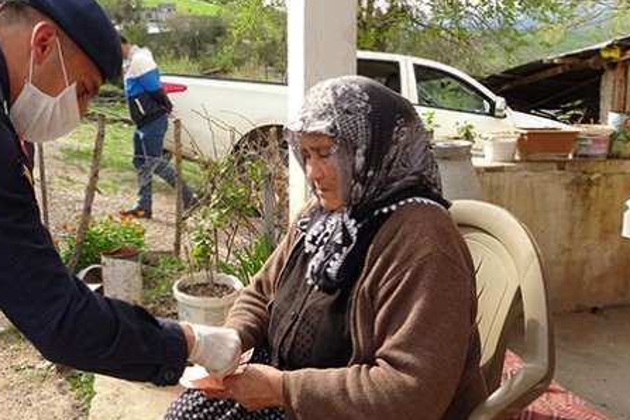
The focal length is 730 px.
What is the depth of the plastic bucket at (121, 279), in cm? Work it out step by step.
Edge pixels: (123, 248), (124, 300)
Physical size: about 30.4 cm
Apparent size = sqrt((124 - 123)^2 + (300 - 248)^2) = 52 px
Depth = focal length * physical size / apparent size = 730 * 30.4 / 52 = 426.8 cm
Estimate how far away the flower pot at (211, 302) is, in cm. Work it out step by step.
Edge pixels: (171, 287), (242, 287)
Physical size: about 35.6 cm
Apparent size = 242 - 171 = 71 px
Depth = focal length * physical size / apparent size = 730 * 35.6 / 71 = 366.0 cm
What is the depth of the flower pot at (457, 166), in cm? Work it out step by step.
Edge pixels: (451, 139), (463, 199)
Physical size: about 30.5 cm
Apparent size = sqrt((463 - 451)^2 + (199 - 139)^2) = 61 px
Depth = focal length * physical size / apparent size = 730 * 30.5 / 61 = 365.0 cm
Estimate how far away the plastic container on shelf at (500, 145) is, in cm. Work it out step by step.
Edge pixels: (483, 146), (517, 146)
Physical size: about 19.8 cm
Apparent size = 517 - 483 = 34 px
Depth = focal length * physical size / apparent size = 730 * 19.8 / 34 = 425.1 cm
